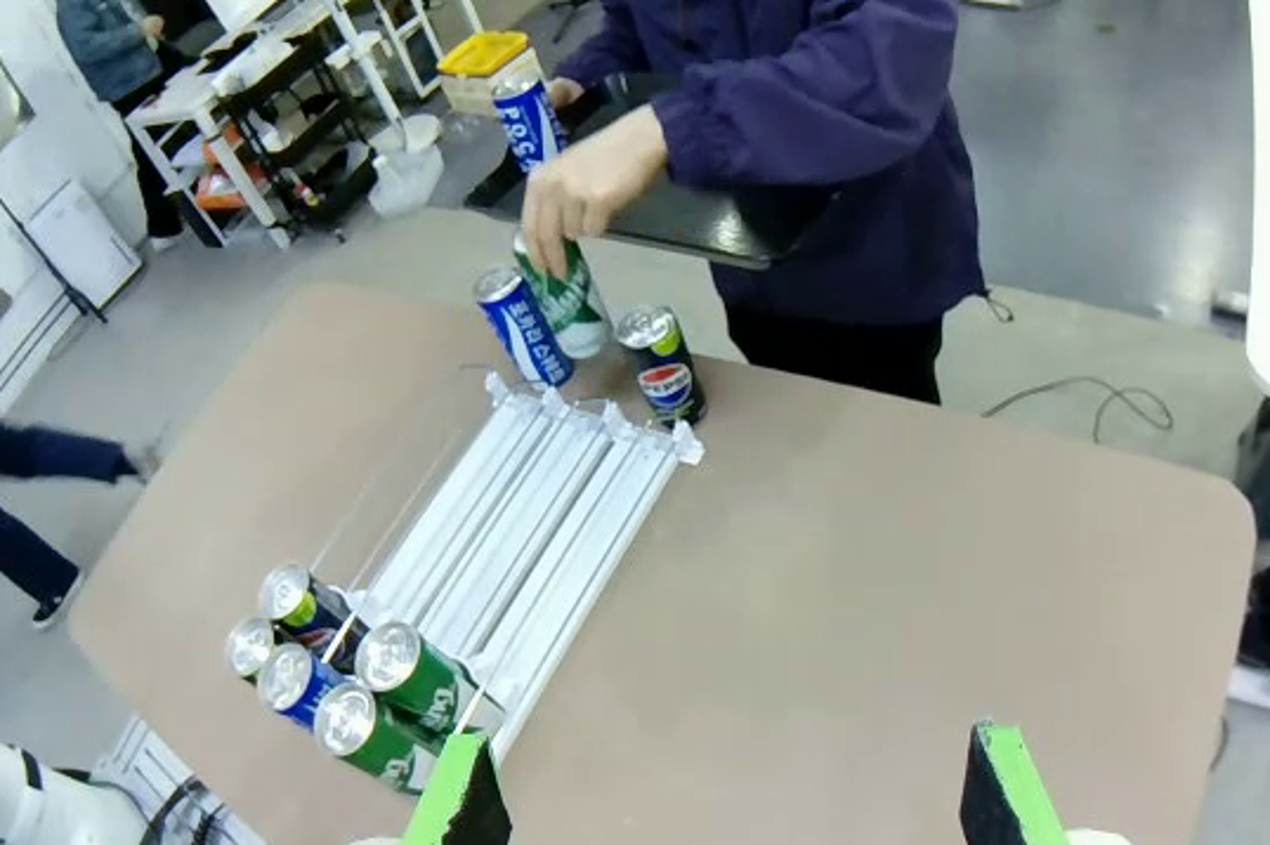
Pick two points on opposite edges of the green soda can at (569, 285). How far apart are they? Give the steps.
True size ~ 5.2 cm
Opposite edges: (539, 302), (591, 275)
Size in the image = sqrt((591 - 539)**2 + (302 - 275)**2) = 59 px
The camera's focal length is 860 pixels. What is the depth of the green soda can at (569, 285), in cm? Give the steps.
Depth = focal length * true size / size in the image = 860 * 5.2 / 59 = 75.8 cm
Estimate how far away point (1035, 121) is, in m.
2.372
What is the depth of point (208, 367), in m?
2.519
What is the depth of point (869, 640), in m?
0.619
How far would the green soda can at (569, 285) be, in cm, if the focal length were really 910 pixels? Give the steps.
Depth = focal length * true size / size in the image = 910 * 5.2 / 59 = 80.2 cm
